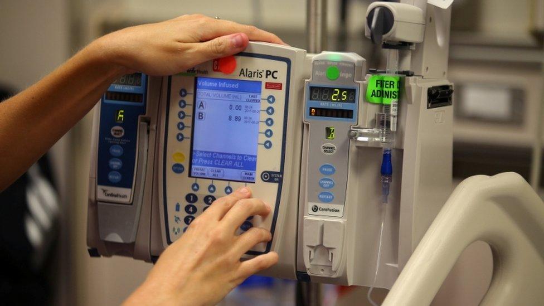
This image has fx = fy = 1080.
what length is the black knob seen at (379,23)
roughly 37 millimeters
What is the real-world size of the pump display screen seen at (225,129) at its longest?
roughly 102 millimeters
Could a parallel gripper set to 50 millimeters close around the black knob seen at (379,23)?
yes
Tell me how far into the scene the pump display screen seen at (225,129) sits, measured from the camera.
roughly 1096 millimeters
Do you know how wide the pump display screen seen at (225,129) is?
roughly 66 millimeters
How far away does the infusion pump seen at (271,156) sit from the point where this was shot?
roughly 1083 millimeters
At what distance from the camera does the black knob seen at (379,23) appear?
roughly 1038 millimeters
